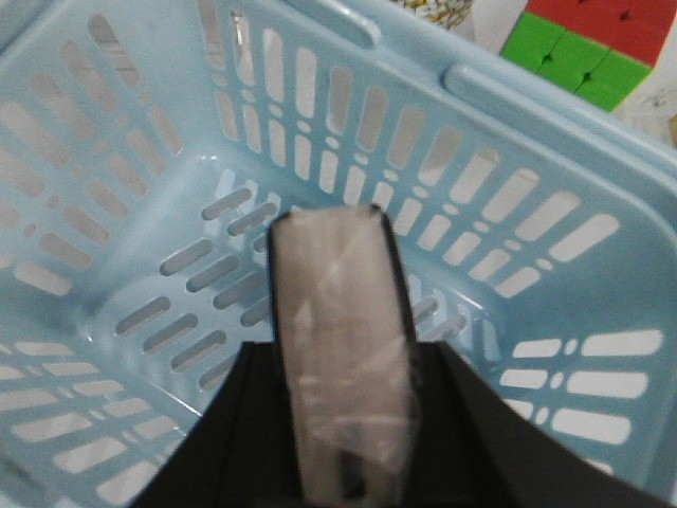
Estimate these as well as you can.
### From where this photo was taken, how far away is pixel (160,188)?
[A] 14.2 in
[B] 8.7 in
[A] 14.2 in

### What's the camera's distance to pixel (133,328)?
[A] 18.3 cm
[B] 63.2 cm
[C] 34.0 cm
[C] 34.0 cm

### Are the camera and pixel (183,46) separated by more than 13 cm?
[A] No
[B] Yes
[B] Yes

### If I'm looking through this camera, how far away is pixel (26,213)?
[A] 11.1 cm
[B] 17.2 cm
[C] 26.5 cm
[C] 26.5 cm

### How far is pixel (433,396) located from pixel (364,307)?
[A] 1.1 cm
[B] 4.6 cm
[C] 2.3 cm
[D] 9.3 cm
[C] 2.3 cm

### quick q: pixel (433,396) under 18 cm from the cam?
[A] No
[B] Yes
[B] Yes

